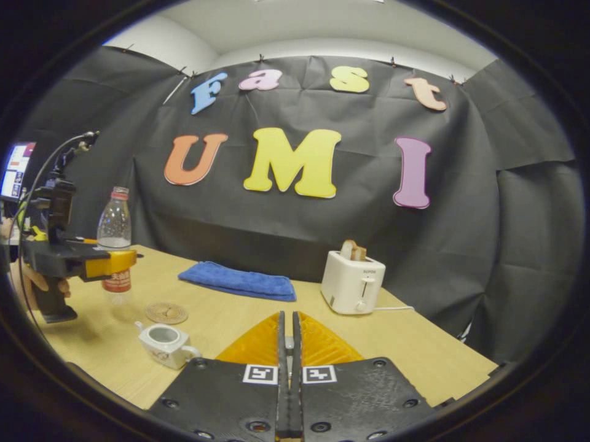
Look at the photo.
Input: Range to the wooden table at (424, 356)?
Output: 24 cm
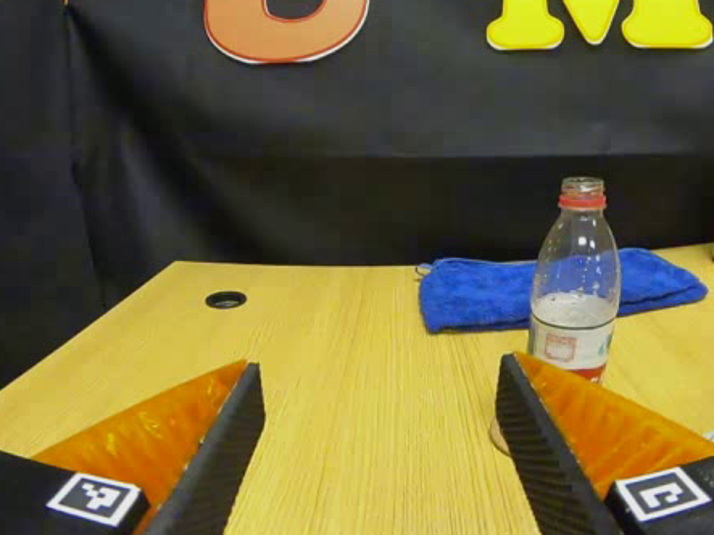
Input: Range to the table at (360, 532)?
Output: 27 cm
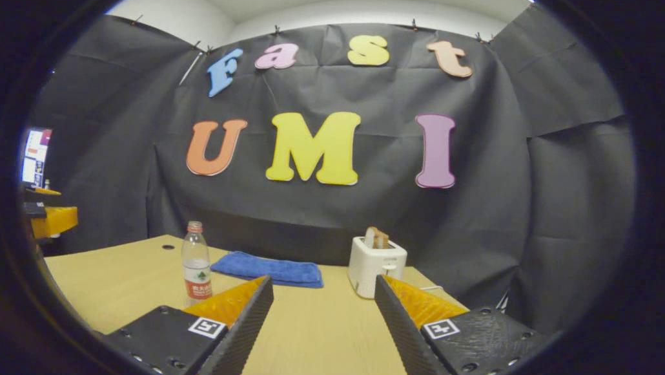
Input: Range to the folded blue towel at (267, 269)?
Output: 66 cm
